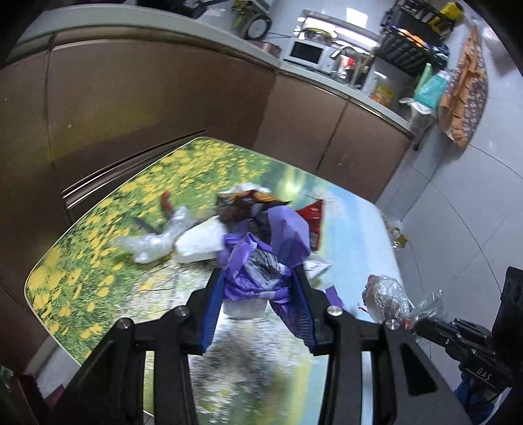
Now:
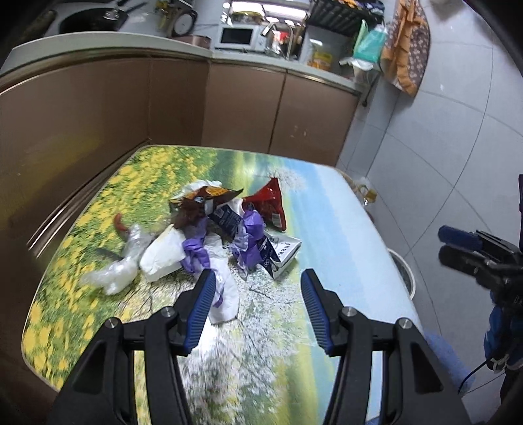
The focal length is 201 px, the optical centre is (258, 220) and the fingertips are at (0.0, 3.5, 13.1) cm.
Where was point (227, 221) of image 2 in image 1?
[267, 227]
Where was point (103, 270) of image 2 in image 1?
[138, 239]
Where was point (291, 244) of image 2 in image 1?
[320, 265]
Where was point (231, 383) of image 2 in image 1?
[229, 376]
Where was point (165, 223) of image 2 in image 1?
[210, 213]
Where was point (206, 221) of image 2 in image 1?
[248, 222]
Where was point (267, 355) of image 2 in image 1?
[270, 360]
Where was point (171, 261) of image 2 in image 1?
[207, 249]
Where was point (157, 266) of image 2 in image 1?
[192, 250]
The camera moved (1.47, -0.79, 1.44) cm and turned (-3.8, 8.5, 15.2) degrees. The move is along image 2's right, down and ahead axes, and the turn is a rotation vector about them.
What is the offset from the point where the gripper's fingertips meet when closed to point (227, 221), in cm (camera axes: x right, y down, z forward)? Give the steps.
Match in image 1: (267, 227)
Lens distortion: too large to triangulate
Estimated depth ≈ 26.8 cm
Right of the camera = (x − centre x) × depth ÷ focal length = (227 − 258) × 26.8 ÷ 201 = -4.1 cm
Down from the camera = (y − centre y) × depth ÷ focal length = (221 − 220) × 26.8 ÷ 201 = 0.1 cm
Offset = (right, down, depth) − fingertips = (-4.1, 0.1, 26.8) − (0.0, 3.5, 13.1) = (-4.1, -3.4, 13.7) cm
Between the fingers? no
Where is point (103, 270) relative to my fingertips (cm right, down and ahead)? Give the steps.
Match in image 1: (138, 239)
Lens distortion: too large to triangulate
Estimated depth ≈ 17.1 cm
Right of the camera ≈ -17.4 cm
Down from the camera ≈ 5.7 cm
Offset = (right, down, depth) − fingertips = (-17.4, 5.7, 17.1) − (0.0, 3.5, 13.1) = (-17.4, 2.2, 4.0) cm
Between the fingers? no
